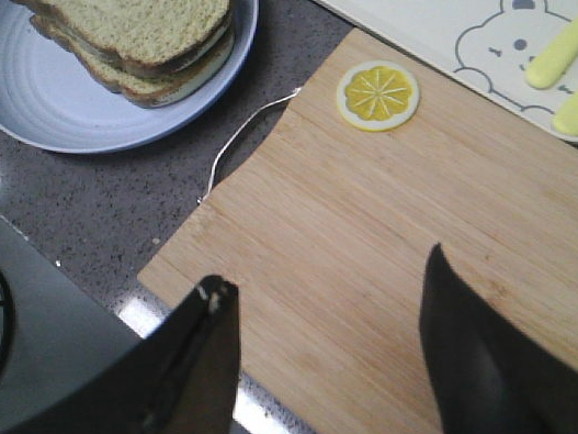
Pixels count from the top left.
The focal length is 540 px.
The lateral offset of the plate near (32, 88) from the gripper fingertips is 9.0in to the left.
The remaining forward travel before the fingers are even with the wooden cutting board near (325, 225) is 8.4in.
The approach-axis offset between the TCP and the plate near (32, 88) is 12.6in.
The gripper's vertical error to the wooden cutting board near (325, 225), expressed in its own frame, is 3.5in down.
